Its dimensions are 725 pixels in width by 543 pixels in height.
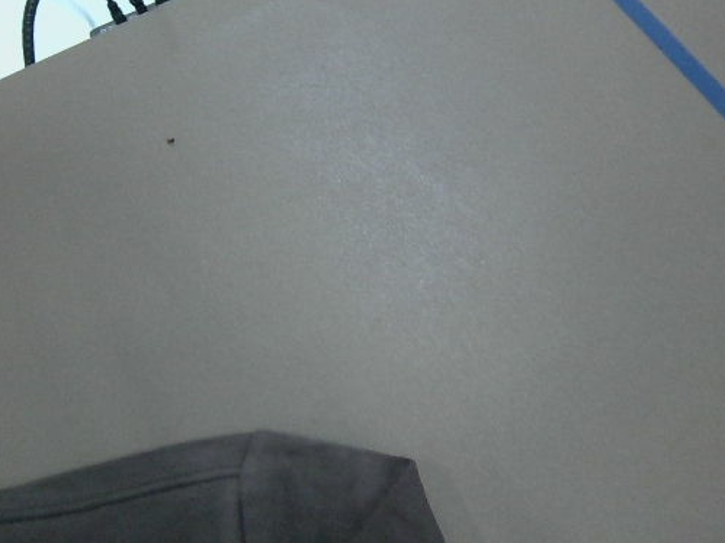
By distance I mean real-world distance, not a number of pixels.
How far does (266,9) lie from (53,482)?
23.2 cm

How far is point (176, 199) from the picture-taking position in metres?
0.292

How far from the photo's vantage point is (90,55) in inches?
13.15

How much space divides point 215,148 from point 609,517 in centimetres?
21.7

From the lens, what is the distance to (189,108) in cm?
31.4

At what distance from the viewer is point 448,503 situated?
0.225 metres

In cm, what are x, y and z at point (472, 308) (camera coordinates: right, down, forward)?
(4.2, 1.4, 25.5)

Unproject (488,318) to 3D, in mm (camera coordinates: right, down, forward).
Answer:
(48, 18, 253)

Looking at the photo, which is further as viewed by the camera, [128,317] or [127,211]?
[127,211]

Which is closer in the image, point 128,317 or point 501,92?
point 128,317

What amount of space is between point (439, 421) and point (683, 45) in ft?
0.666

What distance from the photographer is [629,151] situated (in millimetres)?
277

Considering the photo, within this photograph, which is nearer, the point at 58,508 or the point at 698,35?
the point at 58,508

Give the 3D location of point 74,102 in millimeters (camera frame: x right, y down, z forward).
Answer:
(-133, -78, 322)

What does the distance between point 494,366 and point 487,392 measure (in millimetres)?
10

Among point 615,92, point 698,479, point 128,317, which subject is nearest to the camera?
point 698,479

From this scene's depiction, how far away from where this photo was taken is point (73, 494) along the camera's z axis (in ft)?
0.791

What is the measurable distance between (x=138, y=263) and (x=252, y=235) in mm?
47

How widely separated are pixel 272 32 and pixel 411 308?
159mm

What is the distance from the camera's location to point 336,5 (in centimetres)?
33.1

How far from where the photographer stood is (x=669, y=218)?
26.2 centimetres

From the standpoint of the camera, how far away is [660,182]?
270 millimetres

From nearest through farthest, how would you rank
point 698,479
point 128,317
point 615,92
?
point 698,479
point 128,317
point 615,92
